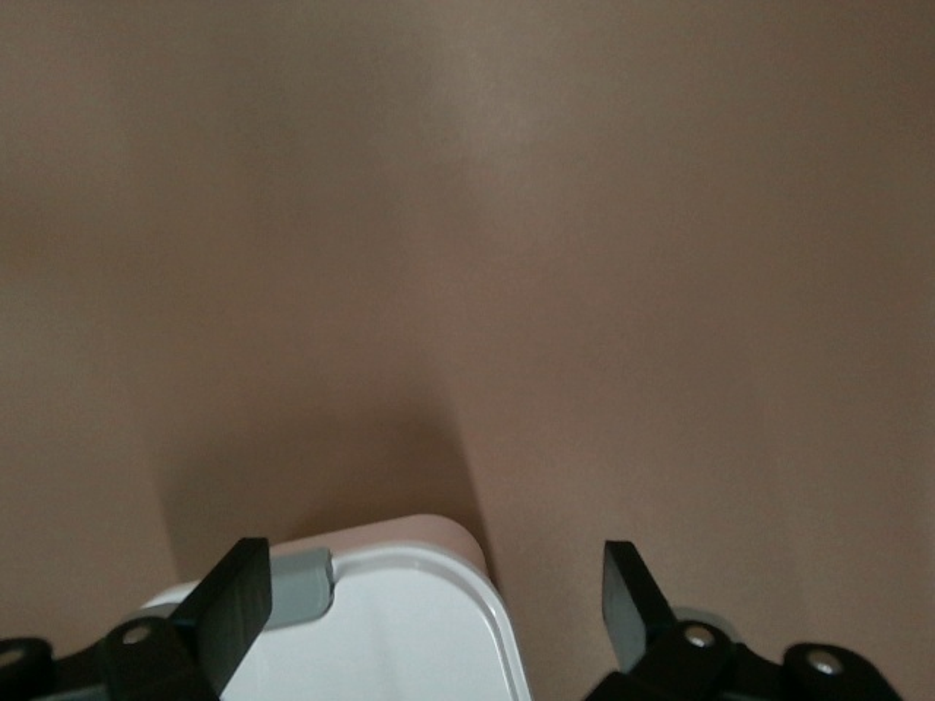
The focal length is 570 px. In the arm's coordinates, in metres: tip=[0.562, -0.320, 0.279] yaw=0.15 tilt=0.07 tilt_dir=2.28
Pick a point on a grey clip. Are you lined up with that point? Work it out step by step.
Grey clip: at (300, 579)
Where the gripper would land: (473, 425)
Error right in the image ≈ -0.085 m
Error up in the image ≈ -0.055 m
Image right, in the arm's axes = (cos(yaw), sin(yaw)) = (cos(0.15), sin(0.15)) = (0.989, 0.149)
Image up, in the arm's axes = (-sin(yaw), cos(yaw)) = (-0.149, 0.989)
Move = error right * image right + error up * image up = -0.085 * (0.989, 0.149) + (-0.055) * (-0.149, 0.989) = (-0.076, -0.067) m
Target = tip + move = (0.562, -0.320) + (-0.076, -0.067) = (0.486, -0.387) m
Distance to move = sqrt((-0.076)^2 + (-0.067)^2) = 0.101 m
Lined up (within 0.02 m)? 0.101 >= 0.02, so no
